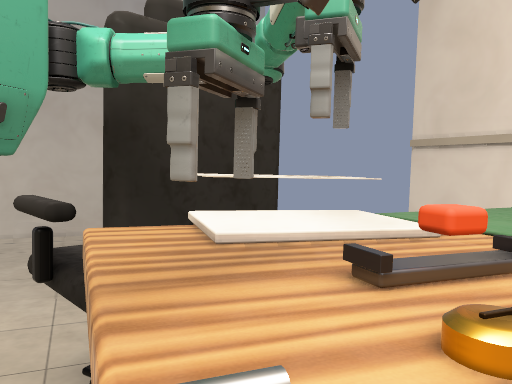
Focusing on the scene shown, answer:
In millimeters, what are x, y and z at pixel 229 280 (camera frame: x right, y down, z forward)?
(-23, 76, 359)

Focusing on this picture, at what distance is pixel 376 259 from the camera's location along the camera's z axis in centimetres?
34.0

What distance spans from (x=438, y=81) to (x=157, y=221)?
1946mm

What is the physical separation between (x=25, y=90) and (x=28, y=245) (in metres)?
4.05

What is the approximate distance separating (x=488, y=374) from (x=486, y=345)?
1.4cm

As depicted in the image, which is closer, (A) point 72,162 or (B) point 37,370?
(B) point 37,370

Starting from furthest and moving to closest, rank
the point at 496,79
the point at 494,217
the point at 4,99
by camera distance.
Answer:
the point at 496,79, the point at 494,217, the point at 4,99

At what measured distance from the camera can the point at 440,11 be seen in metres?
2.34

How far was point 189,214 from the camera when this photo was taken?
0.72 metres

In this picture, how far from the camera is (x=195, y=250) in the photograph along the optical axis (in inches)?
18.90

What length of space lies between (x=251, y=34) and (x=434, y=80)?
2296mm

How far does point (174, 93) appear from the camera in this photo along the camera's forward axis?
32.4 centimetres

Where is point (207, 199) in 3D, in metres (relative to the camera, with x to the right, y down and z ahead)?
(-0.134, 0.021, 1.153)

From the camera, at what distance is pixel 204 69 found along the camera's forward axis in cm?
35.5

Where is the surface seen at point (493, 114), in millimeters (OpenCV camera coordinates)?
(1157, -378, 2040)

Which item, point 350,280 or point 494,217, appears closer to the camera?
point 350,280

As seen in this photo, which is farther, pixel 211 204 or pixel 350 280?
pixel 211 204

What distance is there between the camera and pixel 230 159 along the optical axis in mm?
1200

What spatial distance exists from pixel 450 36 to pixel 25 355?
2.63m

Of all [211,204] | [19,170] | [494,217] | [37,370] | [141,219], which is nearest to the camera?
[494,217]

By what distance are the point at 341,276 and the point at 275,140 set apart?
0.97 meters

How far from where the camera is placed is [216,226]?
0.56 m

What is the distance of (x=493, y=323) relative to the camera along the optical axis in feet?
0.70
